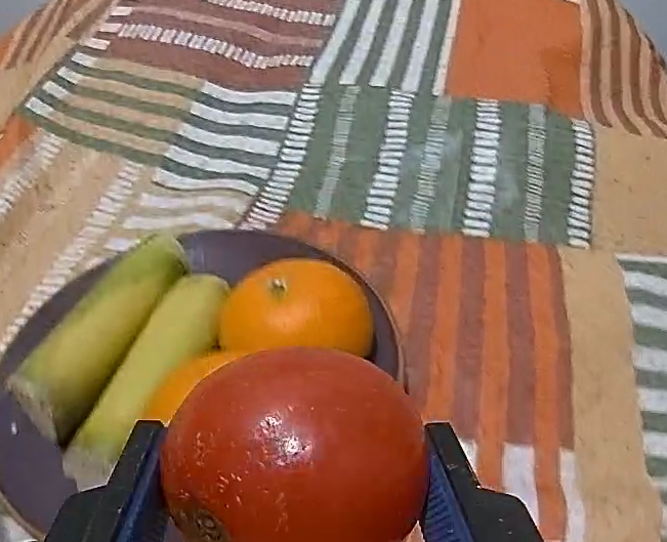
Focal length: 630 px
What's the distance from my viewpoint to the spot at 639,235 (mm)?
396 mm
Where in the image do you see a plate, and how far from the camera (in mm)?
21,457, 243 mm
How much is the distance from the spot at 302,384 to the spot at 340,48 (mm)?
455 mm
